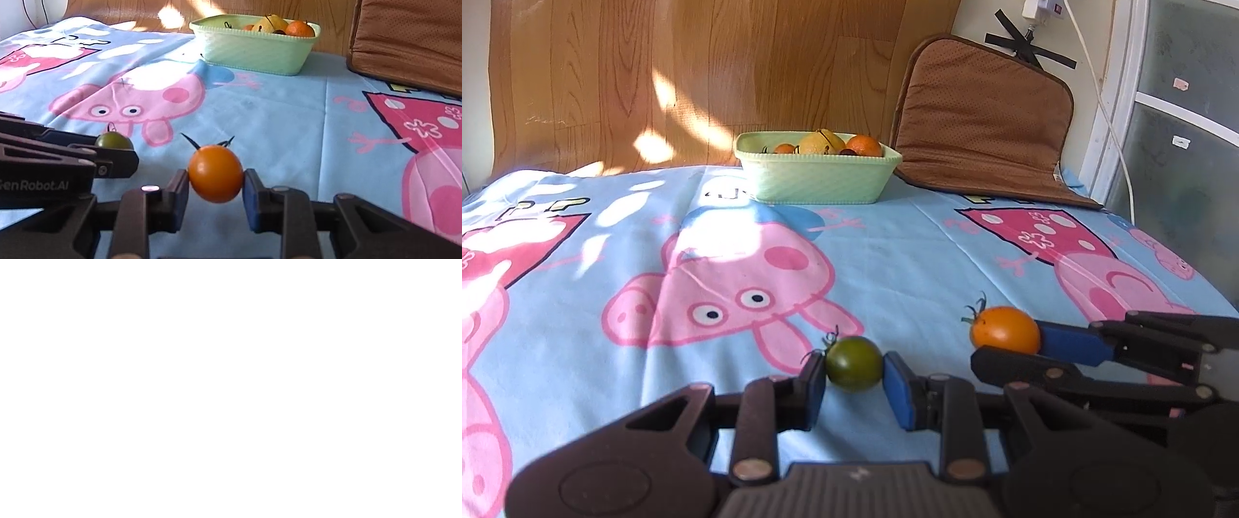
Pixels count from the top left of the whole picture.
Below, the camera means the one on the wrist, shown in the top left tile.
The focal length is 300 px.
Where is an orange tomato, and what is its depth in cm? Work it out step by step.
Position in the image: (215, 174)
Endpoints: (211, 144), (220, 203)
Apparent size = sqrt((220 - 211)**2 + (203 - 144)**2) = 60 px
Actual size ~ 2.9 cm
Distance from the camera = focal length * actual size / apparent size = 300 * 2.9 / 60 = 14.5 cm
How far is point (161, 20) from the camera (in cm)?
63.5
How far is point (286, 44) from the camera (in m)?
0.349
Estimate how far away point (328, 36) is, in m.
0.530
